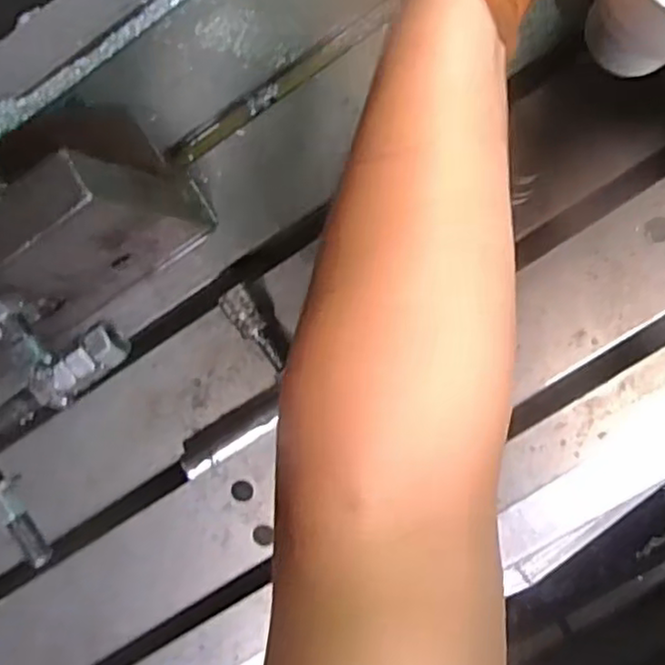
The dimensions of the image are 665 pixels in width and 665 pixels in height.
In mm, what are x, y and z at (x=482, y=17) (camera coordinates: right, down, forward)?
(65, -135, 289)

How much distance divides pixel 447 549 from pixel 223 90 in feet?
1.477

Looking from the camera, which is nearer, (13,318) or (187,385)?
(13,318)

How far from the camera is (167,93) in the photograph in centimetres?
55.2

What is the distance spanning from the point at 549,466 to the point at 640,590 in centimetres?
42.5

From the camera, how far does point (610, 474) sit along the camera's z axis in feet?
2.076

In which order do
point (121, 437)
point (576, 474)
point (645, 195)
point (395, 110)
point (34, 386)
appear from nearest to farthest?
1. point (395, 110)
2. point (34, 386)
3. point (645, 195)
4. point (121, 437)
5. point (576, 474)

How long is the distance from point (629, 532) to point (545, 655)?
24.2 cm

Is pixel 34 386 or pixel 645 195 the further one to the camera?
pixel 645 195

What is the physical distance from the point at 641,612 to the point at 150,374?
2.214ft

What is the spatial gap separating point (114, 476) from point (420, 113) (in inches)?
16.26

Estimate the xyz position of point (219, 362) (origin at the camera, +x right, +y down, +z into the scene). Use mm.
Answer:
(-94, 25, 561)

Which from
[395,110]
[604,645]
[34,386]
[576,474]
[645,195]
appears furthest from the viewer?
[604,645]

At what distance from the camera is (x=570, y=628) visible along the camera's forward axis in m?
0.840

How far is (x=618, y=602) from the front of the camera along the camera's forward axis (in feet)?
2.731

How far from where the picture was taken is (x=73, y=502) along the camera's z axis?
1.801ft

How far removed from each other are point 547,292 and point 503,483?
0.506ft

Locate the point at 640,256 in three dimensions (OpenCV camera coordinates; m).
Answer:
(0.237, -0.058, 0.516)

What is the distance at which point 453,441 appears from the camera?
0.868 ft

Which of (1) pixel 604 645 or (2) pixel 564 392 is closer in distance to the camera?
(2) pixel 564 392

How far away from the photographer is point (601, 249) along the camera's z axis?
51.8 cm

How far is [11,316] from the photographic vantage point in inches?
15.51

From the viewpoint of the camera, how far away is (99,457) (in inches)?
22.38
